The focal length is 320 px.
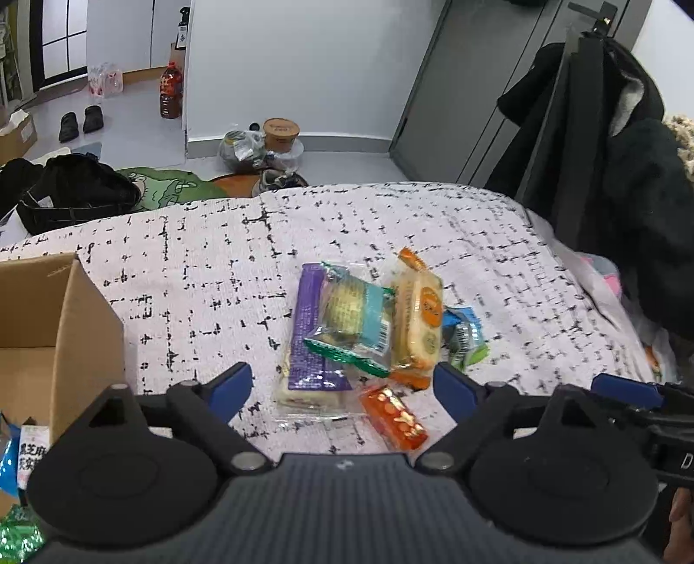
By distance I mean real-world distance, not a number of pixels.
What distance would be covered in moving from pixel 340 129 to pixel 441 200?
1.090m

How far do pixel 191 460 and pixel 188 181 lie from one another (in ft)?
3.828

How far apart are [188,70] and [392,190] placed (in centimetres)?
103.5

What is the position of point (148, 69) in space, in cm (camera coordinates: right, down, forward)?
(-131.5, -148.3, 148.9)

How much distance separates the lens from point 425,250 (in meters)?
0.324

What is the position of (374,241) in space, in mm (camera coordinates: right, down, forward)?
(32, -50, 329)

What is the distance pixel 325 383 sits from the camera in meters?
0.204

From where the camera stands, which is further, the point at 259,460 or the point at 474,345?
the point at 474,345

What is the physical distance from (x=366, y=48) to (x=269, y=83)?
1.324 feet

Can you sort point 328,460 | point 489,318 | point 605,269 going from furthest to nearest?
point 605,269
point 489,318
point 328,460

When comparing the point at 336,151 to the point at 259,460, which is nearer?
the point at 259,460

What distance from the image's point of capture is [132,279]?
24.0 centimetres

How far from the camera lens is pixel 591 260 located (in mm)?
349

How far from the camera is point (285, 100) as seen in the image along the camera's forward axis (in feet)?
3.637

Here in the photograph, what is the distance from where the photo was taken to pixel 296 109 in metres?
1.151

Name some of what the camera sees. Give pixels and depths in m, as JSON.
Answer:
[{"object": "small orange sachet", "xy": [394, 416], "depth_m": 0.203}, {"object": "brown cardboard box", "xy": [82, 321], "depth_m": 0.131}]

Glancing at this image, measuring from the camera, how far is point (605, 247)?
34.9 centimetres

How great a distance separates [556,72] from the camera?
41.3 cm
